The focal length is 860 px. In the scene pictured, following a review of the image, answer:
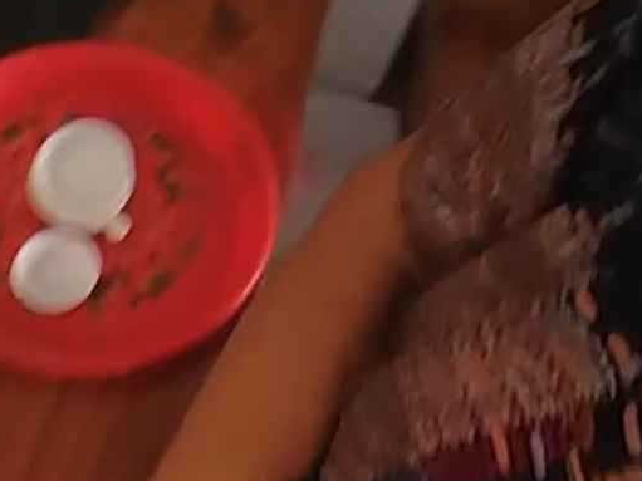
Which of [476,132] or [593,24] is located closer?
[593,24]

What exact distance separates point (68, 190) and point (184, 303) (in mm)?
107

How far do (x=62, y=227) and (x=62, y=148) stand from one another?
0.053 metres

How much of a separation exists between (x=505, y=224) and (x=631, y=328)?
6.9 cm

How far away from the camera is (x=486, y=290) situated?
0.985 ft

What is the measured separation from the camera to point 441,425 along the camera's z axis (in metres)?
0.284

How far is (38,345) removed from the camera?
0.507m

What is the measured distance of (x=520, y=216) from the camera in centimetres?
28.9

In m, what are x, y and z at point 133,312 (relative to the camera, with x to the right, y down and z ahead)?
(-0.123, 0.047, 0.558)

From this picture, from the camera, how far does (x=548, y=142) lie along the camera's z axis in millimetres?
272

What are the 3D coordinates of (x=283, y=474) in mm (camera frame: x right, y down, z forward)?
(-16, 87, 339)

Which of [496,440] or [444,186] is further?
[444,186]

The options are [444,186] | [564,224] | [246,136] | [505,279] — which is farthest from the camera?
[246,136]

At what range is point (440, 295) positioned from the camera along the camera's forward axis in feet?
1.073

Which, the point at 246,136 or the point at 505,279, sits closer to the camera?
the point at 505,279

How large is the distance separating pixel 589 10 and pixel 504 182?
2.34 inches

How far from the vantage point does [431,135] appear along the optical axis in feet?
1.110

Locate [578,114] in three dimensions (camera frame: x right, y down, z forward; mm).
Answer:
(73, -38, 264)

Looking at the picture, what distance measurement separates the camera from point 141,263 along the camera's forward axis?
0.581 metres

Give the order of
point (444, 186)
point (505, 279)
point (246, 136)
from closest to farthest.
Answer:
point (505, 279) → point (444, 186) → point (246, 136)

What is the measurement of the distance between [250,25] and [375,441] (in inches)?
19.69

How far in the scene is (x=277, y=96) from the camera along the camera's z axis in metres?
0.654

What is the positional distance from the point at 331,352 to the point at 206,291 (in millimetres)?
240
